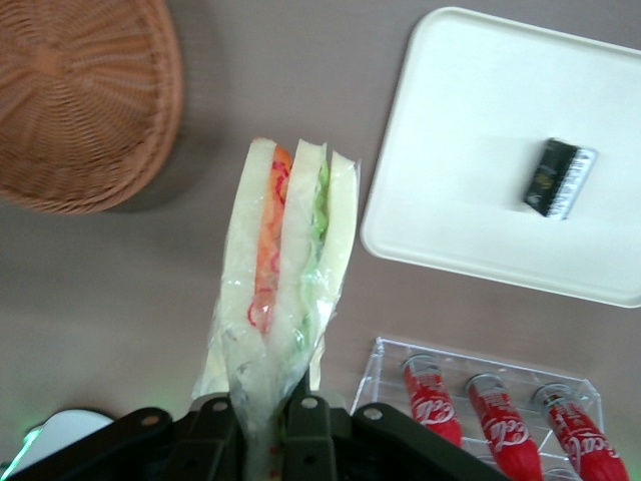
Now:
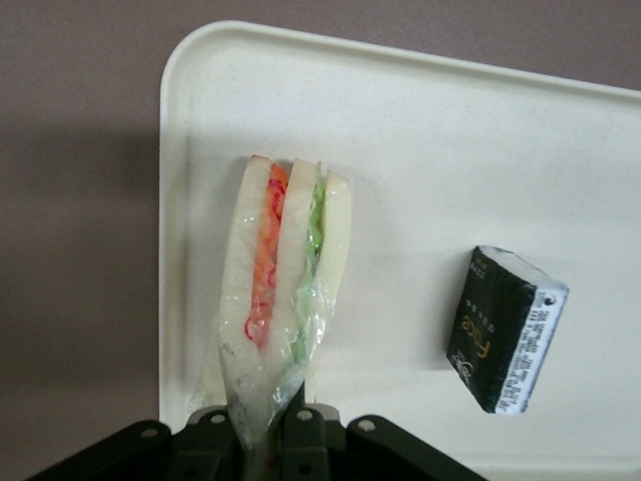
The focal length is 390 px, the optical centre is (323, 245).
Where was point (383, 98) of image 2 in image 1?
[515, 50]
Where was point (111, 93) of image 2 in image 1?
[382, 38]
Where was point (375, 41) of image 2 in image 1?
[517, 20]
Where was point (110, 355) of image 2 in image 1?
hidden
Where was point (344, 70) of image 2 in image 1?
[498, 34]
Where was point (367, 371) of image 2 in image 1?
[476, 206]
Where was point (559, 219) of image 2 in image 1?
[602, 127]
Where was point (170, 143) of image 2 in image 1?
[405, 66]
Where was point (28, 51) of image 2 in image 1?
[350, 16]
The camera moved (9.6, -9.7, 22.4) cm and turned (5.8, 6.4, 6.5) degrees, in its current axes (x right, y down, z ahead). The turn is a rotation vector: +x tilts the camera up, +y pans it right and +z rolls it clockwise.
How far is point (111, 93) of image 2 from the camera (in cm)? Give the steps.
Same point in image 1: (382, 38)
Lens distortion: small
Without the rotation = (382, 38) rotated by (-5.8, -6.4, -6.5) degrees = (316, 85)
Parallax in x = 316 − 111 = 205 px
Pixels from centre = 316 − 323 = -7 px
Depth = (focal length × move right − pixels from centre × move ahead) ÷ parallax = (390 × 9.6 − (-7) × 22.4) ÷ 205 = (3744 − (-156.8)) ÷ 205 = 3900.8 ÷ 205 = 19.0 cm
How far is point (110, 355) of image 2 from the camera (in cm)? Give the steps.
Same point in image 1: hidden, so can't triangulate
Depth ≈ 22.9 cm
